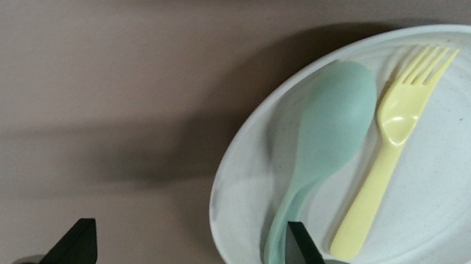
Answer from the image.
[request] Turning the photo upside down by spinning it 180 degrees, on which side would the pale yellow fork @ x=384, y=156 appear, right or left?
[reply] left
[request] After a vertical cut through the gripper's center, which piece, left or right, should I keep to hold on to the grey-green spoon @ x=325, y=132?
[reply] right
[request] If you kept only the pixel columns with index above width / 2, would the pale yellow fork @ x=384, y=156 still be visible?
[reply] yes
